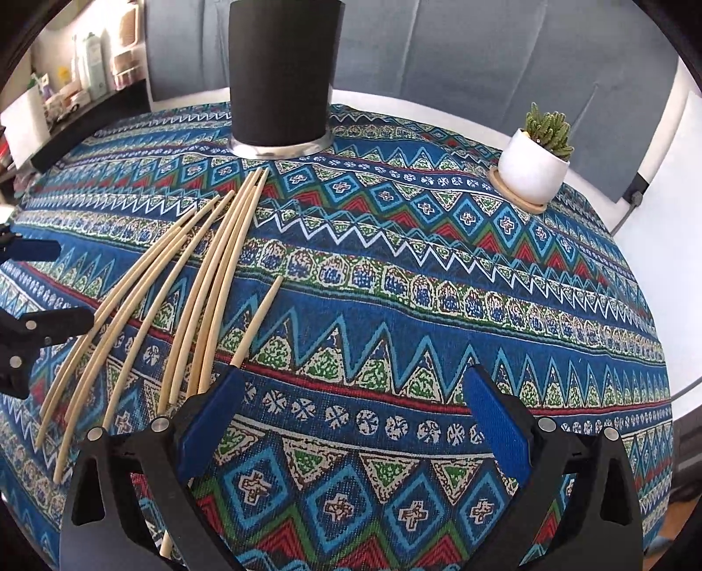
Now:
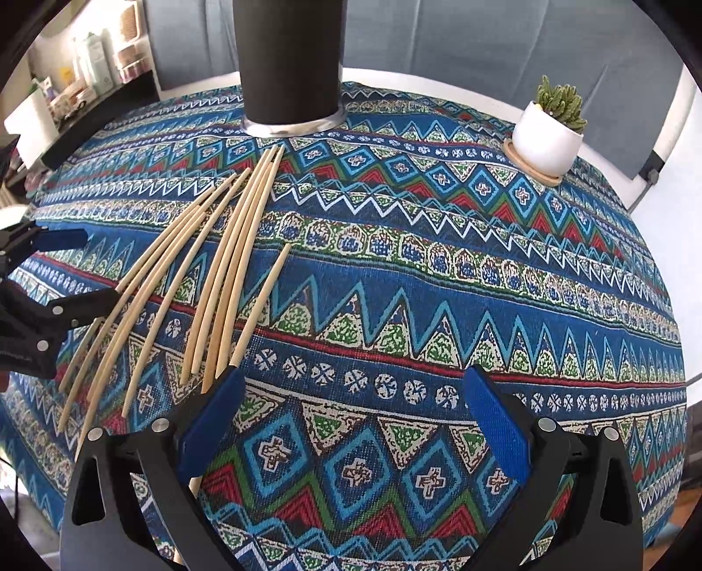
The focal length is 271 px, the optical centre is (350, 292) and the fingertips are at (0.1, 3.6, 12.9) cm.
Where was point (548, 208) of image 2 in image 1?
[532, 237]
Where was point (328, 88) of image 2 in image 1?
[316, 110]
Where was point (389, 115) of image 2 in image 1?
[376, 140]
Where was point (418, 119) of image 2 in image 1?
[405, 145]
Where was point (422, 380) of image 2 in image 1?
[404, 415]
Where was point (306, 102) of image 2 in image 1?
[293, 123]
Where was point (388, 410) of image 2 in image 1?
[369, 446]
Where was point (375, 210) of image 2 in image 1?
[358, 240]
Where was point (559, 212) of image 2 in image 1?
[544, 241]
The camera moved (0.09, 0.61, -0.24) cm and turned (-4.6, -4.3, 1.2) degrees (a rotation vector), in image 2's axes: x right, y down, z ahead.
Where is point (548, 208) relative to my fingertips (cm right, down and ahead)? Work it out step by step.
In image 1: (532, 237)
Lens distortion: too large to triangulate
Estimated depth ≈ 17.9 cm
Right of the camera ≈ 17.1 cm
Down from the camera ≈ -7.2 cm
From the fingertips = (right, down, depth) - fingertips = (17.1, -7.2, 17.9) - (0.1, 3.6, 12.9) = (17.0, -10.8, 5.0) cm
Between the fingers? no
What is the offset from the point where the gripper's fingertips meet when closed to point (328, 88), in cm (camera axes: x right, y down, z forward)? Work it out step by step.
In image 1: (316, 110)
Lens distortion: too large to triangulate
Estimated depth ≈ 19.0 cm
Right of the camera ≈ -1.9 cm
Down from the camera ≈ -18.1 cm
From the fingertips = (right, down, depth) - fingertips = (-1.9, -18.1, 19.0) - (0.1, 3.6, 12.9) = (-2.0, -21.7, 6.1) cm
Between the fingers? no
